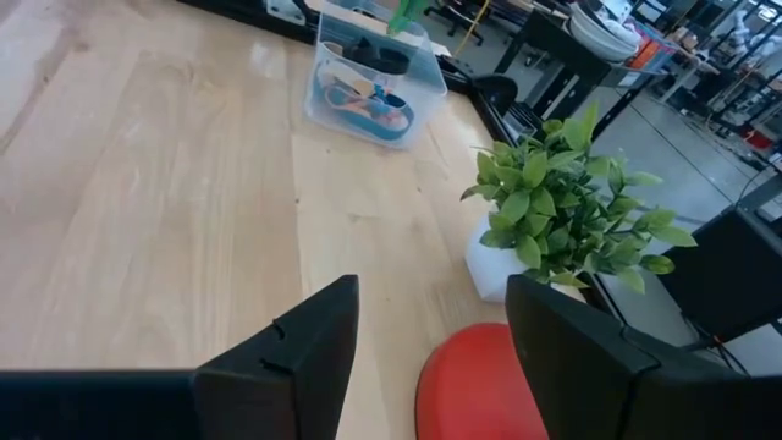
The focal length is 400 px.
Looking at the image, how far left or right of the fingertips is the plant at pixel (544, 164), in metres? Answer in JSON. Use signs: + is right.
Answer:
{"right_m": 0.083}
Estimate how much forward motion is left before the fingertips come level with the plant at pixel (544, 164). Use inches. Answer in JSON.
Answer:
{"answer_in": 5.8}
